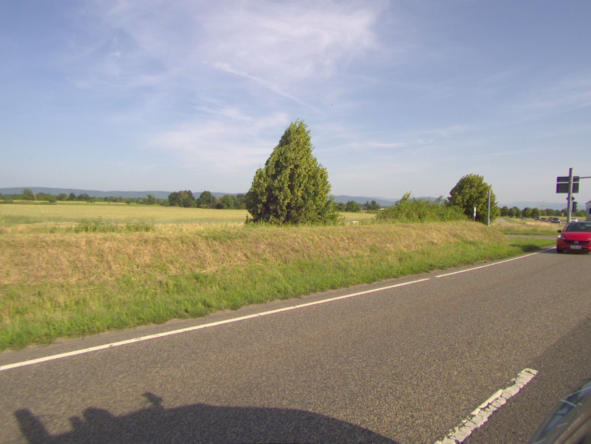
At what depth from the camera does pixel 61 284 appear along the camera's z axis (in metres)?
5.99

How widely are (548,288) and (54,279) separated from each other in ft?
32.6

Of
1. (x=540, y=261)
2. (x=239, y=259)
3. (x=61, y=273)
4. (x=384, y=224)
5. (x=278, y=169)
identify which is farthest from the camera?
(x=278, y=169)

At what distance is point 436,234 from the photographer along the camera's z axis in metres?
16.8

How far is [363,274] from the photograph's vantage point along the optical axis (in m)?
9.16

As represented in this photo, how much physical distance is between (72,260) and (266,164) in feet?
48.3

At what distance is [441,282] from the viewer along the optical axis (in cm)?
917

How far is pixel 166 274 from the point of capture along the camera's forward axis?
7.20m

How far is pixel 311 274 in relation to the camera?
8876 millimetres

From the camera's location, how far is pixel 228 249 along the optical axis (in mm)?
8758

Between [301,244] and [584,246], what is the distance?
14470mm

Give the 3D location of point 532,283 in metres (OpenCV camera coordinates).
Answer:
(5.54, 1.38, 8.92)

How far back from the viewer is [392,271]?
33.0 feet

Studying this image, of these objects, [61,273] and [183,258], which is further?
[183,258]

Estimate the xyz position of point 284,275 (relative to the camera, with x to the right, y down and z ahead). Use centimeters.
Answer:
(-26, 118, 856)

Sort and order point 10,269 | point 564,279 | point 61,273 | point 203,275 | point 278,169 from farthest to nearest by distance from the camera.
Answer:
point 278,169, point 564,279, point 203,275, point 61,273, point 10,269

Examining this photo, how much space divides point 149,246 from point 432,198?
25565 mm

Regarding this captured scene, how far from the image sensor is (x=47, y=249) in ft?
21.2

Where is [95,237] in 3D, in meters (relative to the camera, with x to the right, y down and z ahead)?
(-4.12, 0.30, 7.33)

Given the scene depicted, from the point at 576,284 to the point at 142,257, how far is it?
32.1 feet

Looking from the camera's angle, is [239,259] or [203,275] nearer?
[203,275]

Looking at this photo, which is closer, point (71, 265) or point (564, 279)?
point (71, 265)

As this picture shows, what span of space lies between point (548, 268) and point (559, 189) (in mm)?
38910
